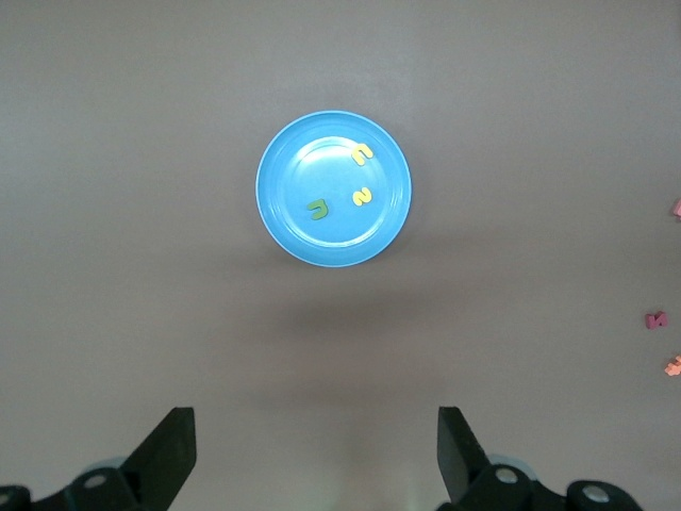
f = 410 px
To line up on the blue plate at (334,181), the camera view shows the gripper should go up.
The forward distance from the fingertips along the gripper's pointing direction to the blue plate at (334,181) is 388 millimeters.
